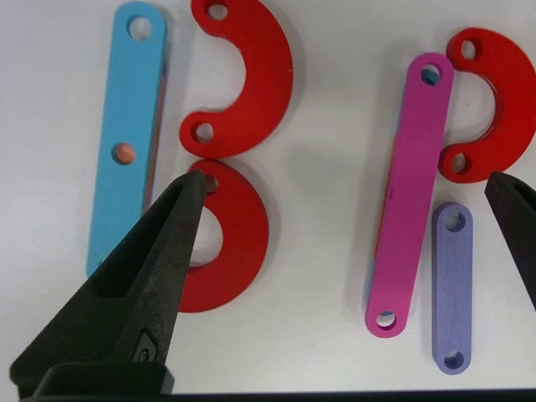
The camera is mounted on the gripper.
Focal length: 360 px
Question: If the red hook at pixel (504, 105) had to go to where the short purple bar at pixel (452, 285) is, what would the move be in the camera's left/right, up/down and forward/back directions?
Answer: 2.0 centimetres to the left; 8.4 centimetres down; 1.1 centimetres forward

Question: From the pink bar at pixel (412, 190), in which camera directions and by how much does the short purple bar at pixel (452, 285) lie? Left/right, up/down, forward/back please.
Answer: 2.3 centimetres to the right; 4.5 centimetres down; 1.4 centimetres forward

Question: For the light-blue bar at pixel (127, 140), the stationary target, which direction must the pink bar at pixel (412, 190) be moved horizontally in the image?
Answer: left

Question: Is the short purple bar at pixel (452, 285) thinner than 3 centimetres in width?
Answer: yes

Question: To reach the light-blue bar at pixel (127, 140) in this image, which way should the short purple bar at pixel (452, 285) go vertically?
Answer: up

